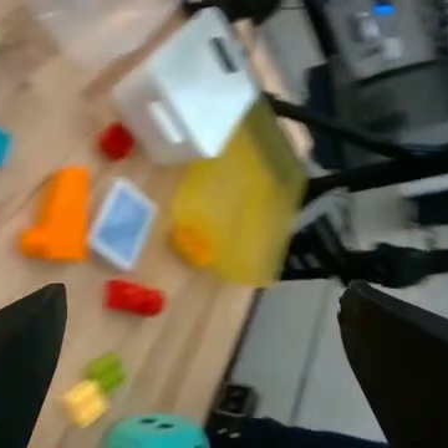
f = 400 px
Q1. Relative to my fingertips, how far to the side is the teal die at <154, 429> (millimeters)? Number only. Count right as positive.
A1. -21

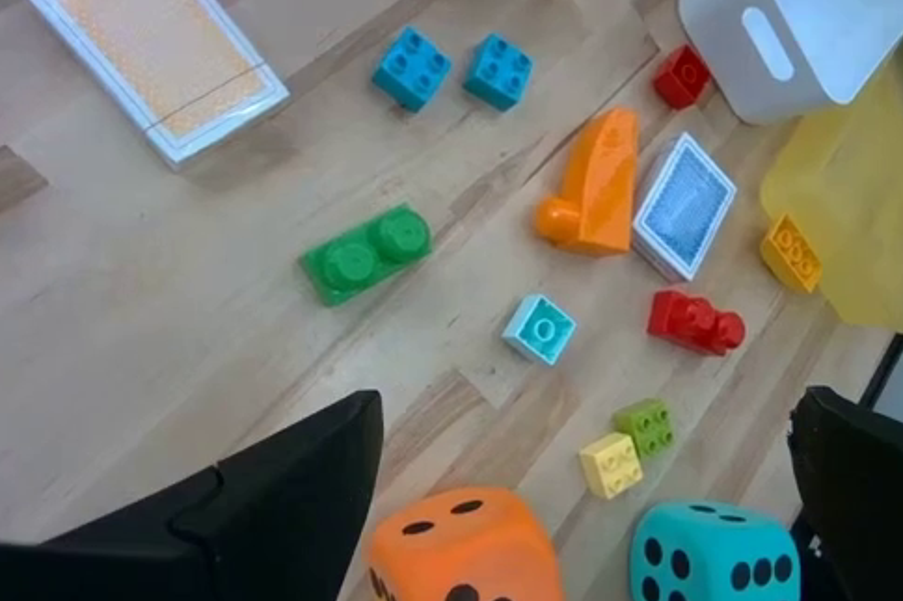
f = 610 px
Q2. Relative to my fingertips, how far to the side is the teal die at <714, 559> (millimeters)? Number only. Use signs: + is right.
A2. +98

